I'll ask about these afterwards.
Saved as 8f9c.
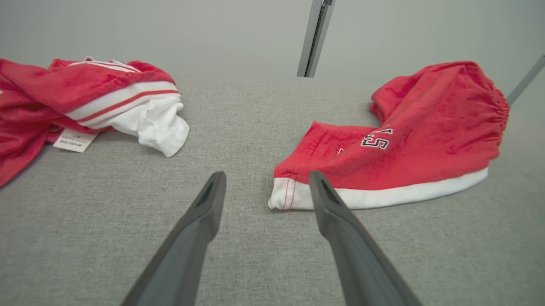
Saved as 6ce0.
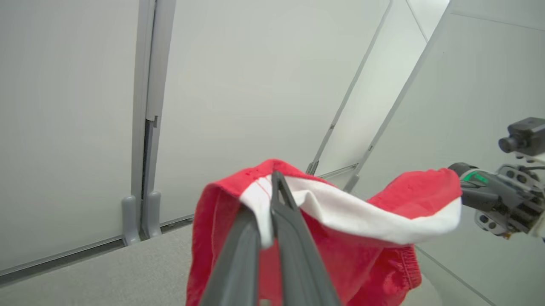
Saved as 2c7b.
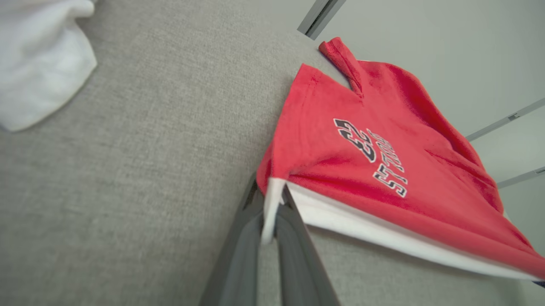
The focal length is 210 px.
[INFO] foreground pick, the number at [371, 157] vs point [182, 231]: point [182, 231]
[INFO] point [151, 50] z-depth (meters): 0.121
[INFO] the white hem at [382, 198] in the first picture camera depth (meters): 0.185
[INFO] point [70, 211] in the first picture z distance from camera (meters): 0.143
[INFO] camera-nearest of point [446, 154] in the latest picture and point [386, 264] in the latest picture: point [386, 264] in the latest picture
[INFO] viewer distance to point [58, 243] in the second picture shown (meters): 0.514
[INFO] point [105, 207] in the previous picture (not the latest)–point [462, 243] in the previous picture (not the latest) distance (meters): 1.503
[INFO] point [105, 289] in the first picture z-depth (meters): 0.116
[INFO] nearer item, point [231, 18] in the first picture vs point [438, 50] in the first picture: point [231, 18] in the first picture
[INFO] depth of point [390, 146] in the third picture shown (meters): 0.206
